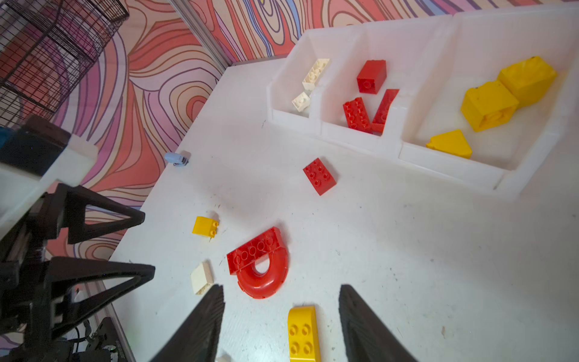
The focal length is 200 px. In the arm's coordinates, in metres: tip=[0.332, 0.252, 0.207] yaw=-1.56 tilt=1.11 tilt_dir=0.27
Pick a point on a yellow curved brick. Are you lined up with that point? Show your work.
Yellow curved brick: at (303, 335)
Going straight down, the gripper lands at: (355, 313)
Error right in the picture ≈ -0.059 m
Error up in the picture ≈ -0.020 m
Picture right, in the arm's axes = (cos(yaw), sin(yaw)) = (cos(-1.56), sin(-1.56)) = (0.011, -1.000)
Picture up, in the arm's axes = (-sin(yaw), cos(yaw)) = (1.000, 0.011)
Move = error right × picture right + error up × picture up = -0.059 × (0.011, -1.000) + (-0.020) × (1.000, 0.011) = (-0.021, 0.059) m
Target = tip + move = (0.332, 0.252) + (-0.021, 0.059) = (0.311, 0.311) m
Distance to move = √((-0.021)² + 0.059²) = 0.063 m
Lined up (within 0.02 m)? 0.063 ≥ 0.02, so no
